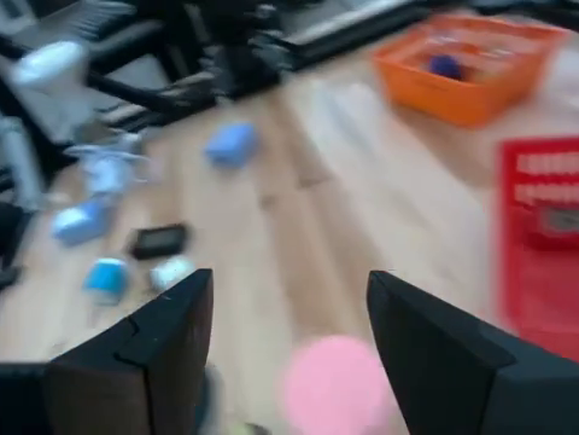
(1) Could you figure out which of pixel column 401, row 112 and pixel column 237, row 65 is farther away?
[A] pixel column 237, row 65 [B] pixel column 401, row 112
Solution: A
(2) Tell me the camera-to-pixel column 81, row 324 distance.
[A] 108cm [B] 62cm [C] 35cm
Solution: C
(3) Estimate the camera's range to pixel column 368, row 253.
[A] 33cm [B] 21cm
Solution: A
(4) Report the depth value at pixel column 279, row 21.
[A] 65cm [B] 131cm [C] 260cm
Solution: A
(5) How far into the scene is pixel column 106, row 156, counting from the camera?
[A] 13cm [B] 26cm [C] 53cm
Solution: C
